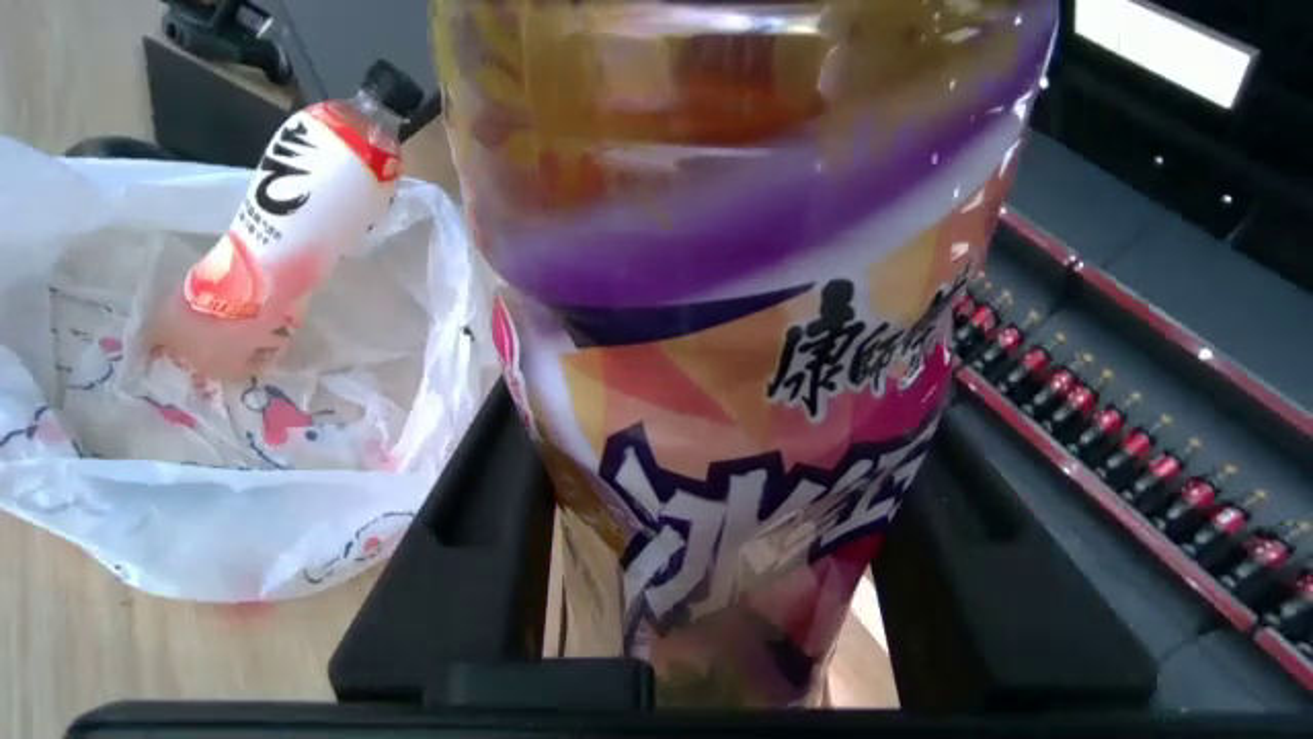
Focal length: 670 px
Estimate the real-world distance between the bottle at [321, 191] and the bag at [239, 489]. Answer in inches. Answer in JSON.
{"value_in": 6.2}
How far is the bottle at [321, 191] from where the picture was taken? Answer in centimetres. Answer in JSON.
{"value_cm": 35.1}
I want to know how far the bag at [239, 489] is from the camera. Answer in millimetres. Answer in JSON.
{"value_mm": 307}
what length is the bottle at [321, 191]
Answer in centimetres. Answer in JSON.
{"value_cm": 20.7}
